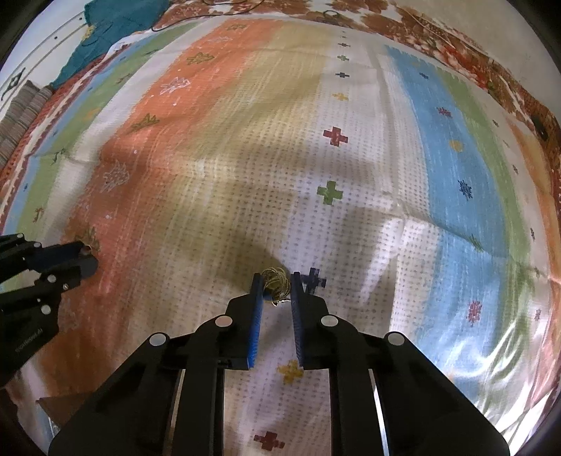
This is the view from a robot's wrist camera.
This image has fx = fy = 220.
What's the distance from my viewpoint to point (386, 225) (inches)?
About 5.1 in.

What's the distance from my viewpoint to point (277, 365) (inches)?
About 4.2 in.

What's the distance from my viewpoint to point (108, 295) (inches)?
About 4.7 in.

